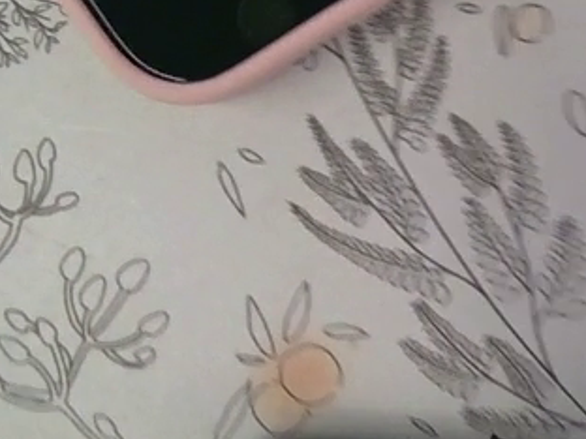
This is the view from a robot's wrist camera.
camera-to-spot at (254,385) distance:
13.9 cm
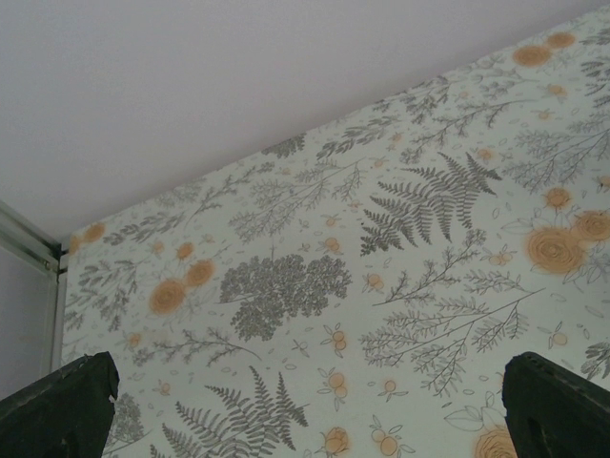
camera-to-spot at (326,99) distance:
50.1 cm
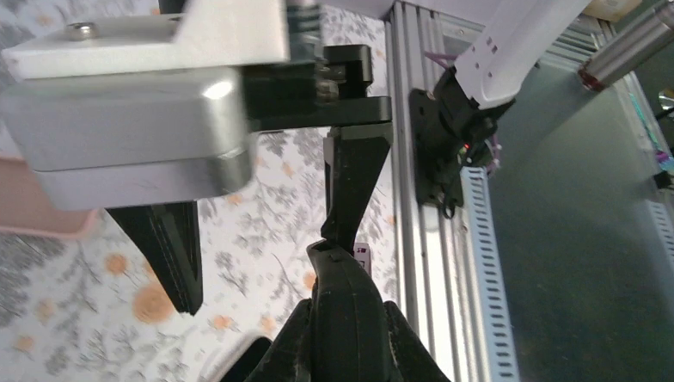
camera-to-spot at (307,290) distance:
41.8 cm
